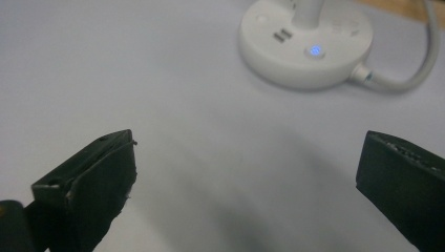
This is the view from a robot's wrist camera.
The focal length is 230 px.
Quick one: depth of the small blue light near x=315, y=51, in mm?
185

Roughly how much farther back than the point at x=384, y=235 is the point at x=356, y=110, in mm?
49

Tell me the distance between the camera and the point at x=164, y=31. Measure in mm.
256

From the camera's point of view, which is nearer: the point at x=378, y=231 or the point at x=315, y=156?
point at x=378, y=231

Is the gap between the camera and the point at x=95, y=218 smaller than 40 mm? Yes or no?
No

